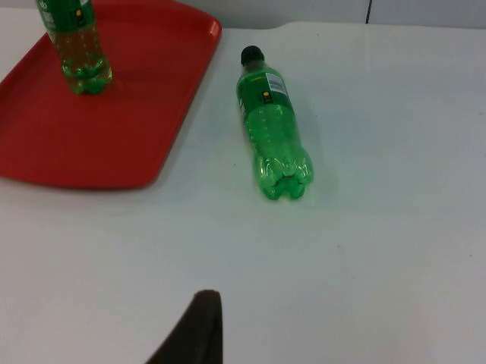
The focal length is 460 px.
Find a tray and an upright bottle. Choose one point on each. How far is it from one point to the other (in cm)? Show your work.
Tray: pixel (137, 114), depth ≈ 58.8 cm
Upright bottle: pixel (77, 45), depth ≈ 56.0 cm
Offset in the image plane ≈ 10.0 cm
Depth offset = 58.8 - 56.0 = 2.8 cm
Straight-line distance = sqrt(offset in the image plane^2 + depth offset^2) = sqrt(10.0^2 + 2.8^2) = 10.4 cm
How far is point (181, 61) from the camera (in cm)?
65.7
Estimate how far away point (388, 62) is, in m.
0.646
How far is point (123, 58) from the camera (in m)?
0.666
